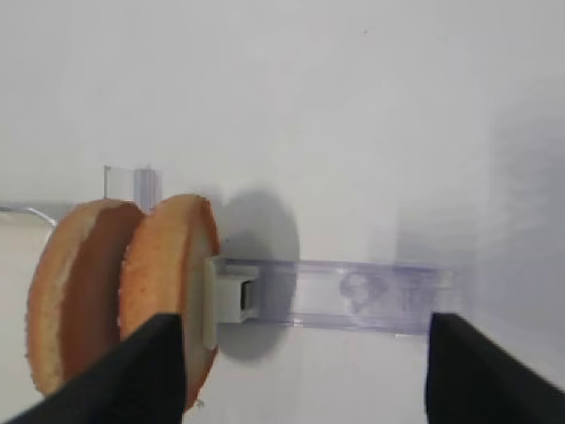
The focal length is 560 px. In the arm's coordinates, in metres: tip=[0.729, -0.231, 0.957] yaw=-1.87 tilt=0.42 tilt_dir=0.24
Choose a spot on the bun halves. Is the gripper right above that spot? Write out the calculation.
Bun halves: at (126, 293)
Where the gripper would land: (375, 279)
Offset right in the image: about -0.084 m
Offset up in the image: about 0.002 m
Image right, in the arm's axes = (cos(yaw), sin(yaw)) = (cos(-1.87), sin(-1.87)) = (-0.295, -0.956)
Image up, in the arm's axes = (-sin(yaw), cos(yaw)) = (0.956, -0.295)
Move = offset right * image right + offset up * image up = -0.084 * (-0.295, -0.956) + 0.002 * (0.956, -0.295) = (0.027, 0.080) m
Goal = tip + move = (0.729, -0.231) + (0.027, 0.080) = (0.756, -0.151) m
Distance to move = sqrt(0.027^2 + 0.080^2) = 0.084 m
Lined up (within 0.02 m)? 0.084 >= 0.02, so no
